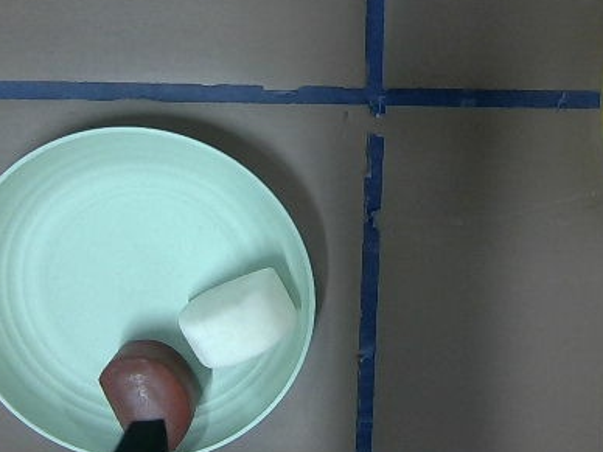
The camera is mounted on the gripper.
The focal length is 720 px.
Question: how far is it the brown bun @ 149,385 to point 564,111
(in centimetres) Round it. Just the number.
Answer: 28

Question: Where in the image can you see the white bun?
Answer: 237,319

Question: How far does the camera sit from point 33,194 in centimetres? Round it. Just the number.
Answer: 41

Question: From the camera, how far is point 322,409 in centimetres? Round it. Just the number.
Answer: 46

